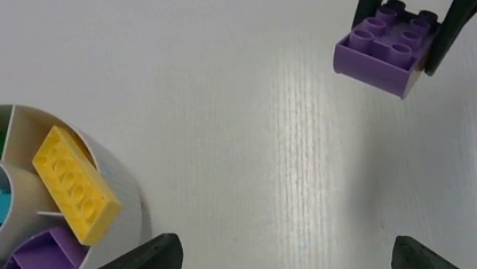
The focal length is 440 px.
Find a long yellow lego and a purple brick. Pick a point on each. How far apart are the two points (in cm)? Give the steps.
Long yellow lego: at (88, 205), depth: about 26.3 cm
Purple brick: at (383, 53), depth: about 18.0 cm
Difference across the image: about 17.2 cm
Depth difference = 26.3 - 18.0 = 8.3 cm
Total distance = sqrt(difference across the image^2 + depth difference^2) = sqrt(17.2^2 + 8.3^2) = 19.1 cm
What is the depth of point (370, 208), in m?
0.365
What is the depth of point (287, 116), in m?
0.386
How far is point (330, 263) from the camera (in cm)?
35.6
